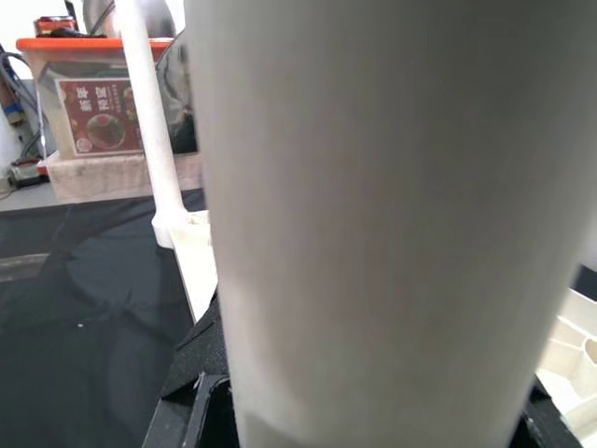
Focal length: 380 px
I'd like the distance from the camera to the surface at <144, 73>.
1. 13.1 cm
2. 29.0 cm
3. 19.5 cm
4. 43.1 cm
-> 4.
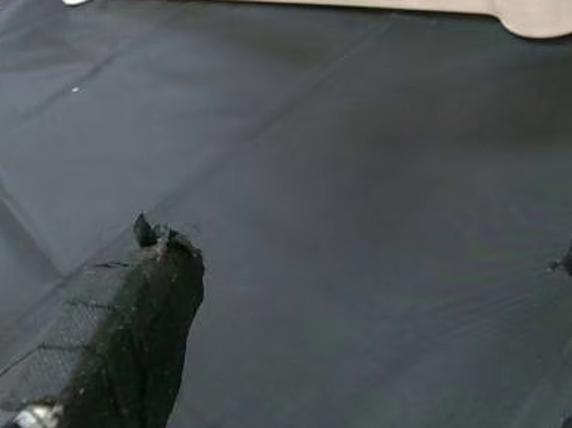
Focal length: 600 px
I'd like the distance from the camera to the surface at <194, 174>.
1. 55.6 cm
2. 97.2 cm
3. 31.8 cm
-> 3.
